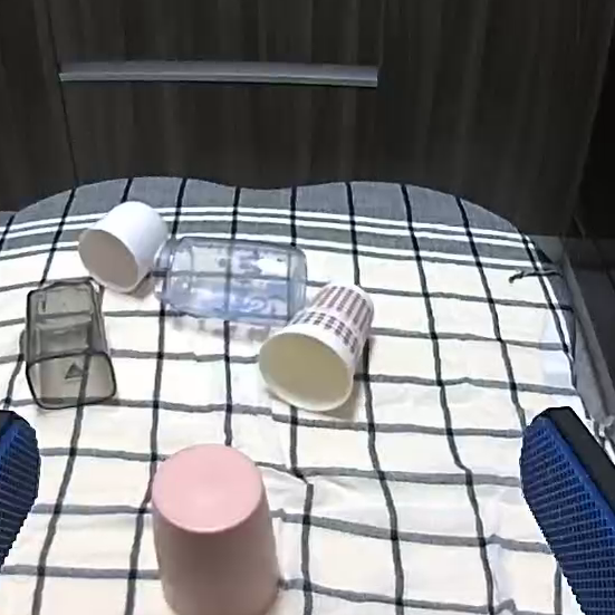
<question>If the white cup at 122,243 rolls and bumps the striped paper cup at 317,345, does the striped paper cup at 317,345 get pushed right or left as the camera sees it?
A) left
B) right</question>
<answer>B</answer>
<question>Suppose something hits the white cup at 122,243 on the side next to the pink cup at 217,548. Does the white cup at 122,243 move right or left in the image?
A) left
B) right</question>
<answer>A</answer>
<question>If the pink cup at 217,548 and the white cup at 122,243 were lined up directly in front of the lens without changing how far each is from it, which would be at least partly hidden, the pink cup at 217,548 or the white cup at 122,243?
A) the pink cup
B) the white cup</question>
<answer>B</answer>
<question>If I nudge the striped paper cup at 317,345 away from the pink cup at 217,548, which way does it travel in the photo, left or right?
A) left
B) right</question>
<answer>B</answer>
